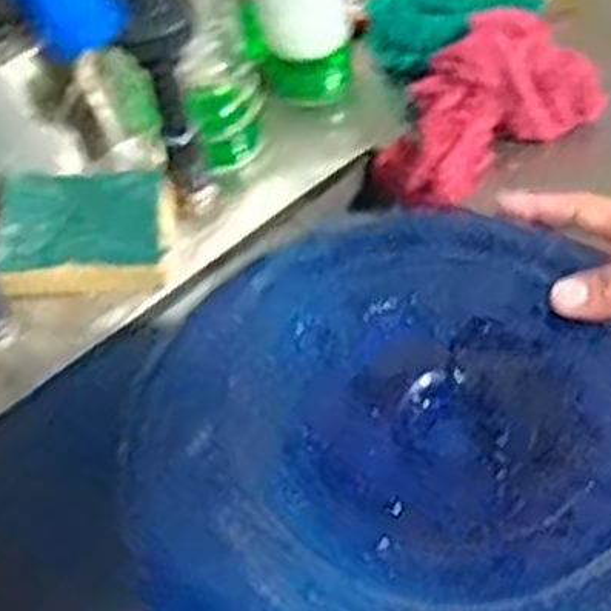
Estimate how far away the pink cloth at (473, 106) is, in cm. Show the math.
Opposite edges: (371, 182), (582, 53)
True size ≈ 15.8 cm
Size in the image = √((582 − 371)² + (182 − 53)²) = 247 px
Focal length ≈ 1130 px
Distance from the camera = focal length × true size / size in the image = 1130 × 15.8 / 247 = 72.3 cm
